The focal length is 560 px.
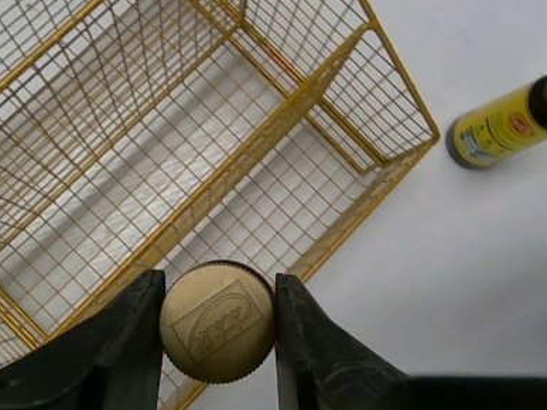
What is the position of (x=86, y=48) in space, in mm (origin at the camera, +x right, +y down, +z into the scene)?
(-138, -115, 405)

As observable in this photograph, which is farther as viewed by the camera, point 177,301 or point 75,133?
point 75,133

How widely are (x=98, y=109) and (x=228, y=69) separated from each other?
4.01 inches

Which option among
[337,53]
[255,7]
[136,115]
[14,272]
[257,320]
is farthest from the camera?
[255,7]

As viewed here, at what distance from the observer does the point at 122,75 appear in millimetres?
399

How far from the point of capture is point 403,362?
0.420 m

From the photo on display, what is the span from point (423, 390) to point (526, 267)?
17.95 inches

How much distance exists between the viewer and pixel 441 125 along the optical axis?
1.476 ft

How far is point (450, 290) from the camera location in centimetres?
43.3

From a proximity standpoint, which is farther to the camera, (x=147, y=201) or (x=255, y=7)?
(x=255, y=7)

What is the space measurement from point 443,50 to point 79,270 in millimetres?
331

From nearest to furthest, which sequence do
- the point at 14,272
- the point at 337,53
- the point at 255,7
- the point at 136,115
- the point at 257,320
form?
the point at 257,320, the point at 337,53, the point at 14,272, the point at 136,115, the point at 255,7

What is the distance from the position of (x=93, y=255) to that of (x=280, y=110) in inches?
7.80

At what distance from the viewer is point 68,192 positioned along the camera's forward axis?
0.393 metres

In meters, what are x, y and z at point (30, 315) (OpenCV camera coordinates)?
(-0.171, 0.078, 0.377)

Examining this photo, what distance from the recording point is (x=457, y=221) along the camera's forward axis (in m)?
0.442

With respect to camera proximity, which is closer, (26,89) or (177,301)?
(177,301)

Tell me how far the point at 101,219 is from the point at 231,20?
0.181 meters

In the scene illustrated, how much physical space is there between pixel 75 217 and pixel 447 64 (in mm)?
314

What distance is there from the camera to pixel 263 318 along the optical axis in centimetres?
11.5

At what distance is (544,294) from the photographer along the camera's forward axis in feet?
1.463

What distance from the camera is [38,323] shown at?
1.240 ft

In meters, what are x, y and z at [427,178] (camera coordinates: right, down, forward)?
(0.120, -0.020, 0.442)
